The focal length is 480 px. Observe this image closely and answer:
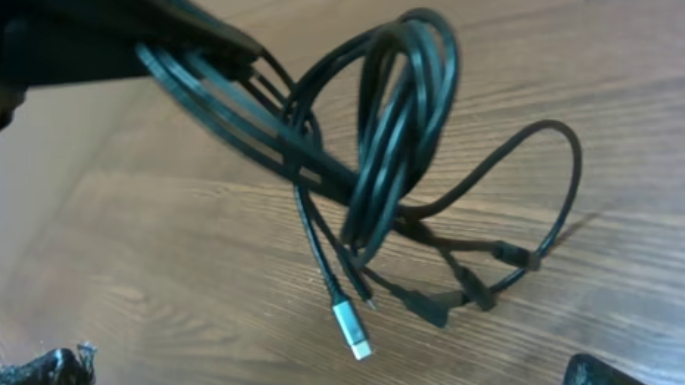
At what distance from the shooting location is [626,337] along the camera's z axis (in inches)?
10.48

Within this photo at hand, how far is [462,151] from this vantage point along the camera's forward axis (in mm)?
410

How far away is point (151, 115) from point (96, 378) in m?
0.510

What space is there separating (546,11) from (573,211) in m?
0.223

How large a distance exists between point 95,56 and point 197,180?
50.7 cm

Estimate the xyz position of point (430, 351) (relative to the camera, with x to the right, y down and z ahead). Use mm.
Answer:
(60, 108, 325)

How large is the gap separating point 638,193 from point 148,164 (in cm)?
68.0

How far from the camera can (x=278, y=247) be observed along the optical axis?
47.3 cm

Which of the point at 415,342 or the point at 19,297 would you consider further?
the point at 19,297

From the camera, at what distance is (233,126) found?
0.150 metres

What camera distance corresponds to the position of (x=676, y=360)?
24.8cm

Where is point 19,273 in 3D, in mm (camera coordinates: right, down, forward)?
(-569, 143, 824)

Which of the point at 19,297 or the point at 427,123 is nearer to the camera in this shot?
the point at 427,123

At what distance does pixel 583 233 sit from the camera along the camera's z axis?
1.024ft

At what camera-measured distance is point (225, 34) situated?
17.0 centimetres

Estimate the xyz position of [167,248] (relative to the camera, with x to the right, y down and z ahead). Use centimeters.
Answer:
(-21.7, 7.0, 58.9)

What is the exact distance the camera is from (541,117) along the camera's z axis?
384 millimetres

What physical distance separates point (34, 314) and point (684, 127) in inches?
32.12

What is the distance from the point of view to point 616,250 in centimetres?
29.5

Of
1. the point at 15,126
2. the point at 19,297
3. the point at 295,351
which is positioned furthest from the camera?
the point at 15,126

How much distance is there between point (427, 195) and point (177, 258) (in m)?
0.320

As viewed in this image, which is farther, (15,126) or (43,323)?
(15,126)

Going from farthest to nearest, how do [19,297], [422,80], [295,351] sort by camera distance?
[19,297], [295,351], [422,80]
